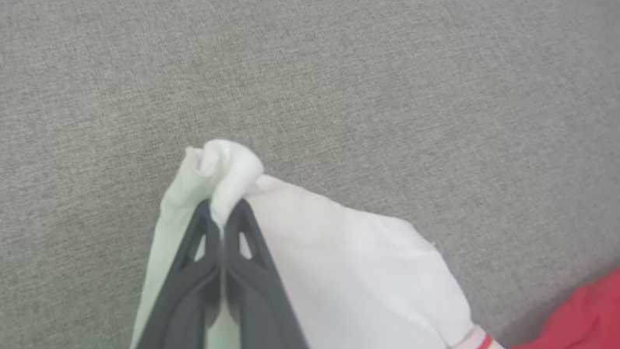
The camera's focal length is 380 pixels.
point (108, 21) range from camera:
7.1 inches
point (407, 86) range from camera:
8.5 inches
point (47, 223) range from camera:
5.4 inches
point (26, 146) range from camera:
5.7 inches
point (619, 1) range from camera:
12.1 inches
